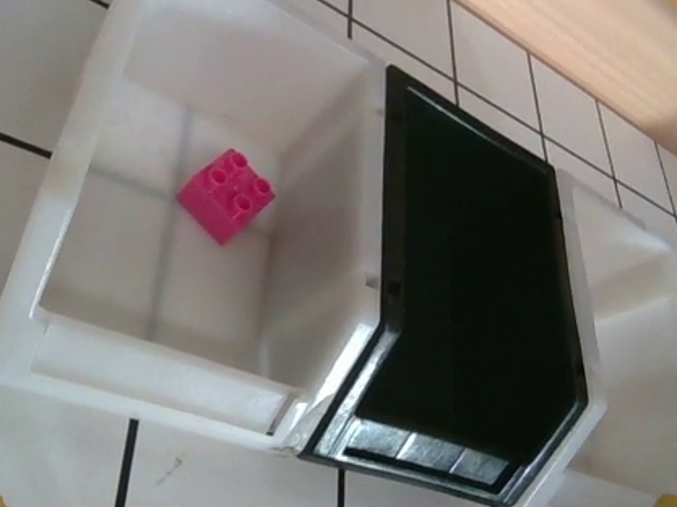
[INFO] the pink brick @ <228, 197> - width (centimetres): 4
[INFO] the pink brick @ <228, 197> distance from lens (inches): 12
